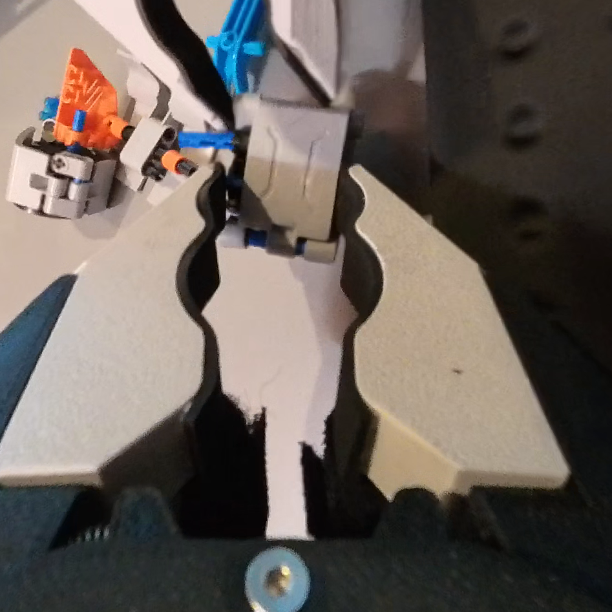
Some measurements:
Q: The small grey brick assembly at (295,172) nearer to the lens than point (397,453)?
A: no
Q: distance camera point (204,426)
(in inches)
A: 3 inches
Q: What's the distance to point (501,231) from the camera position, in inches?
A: 5 inches
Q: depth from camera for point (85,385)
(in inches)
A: 3 inches
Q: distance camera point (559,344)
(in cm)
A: 8 centimeters
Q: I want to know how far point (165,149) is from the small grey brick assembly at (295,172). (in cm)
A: 9 centimeters
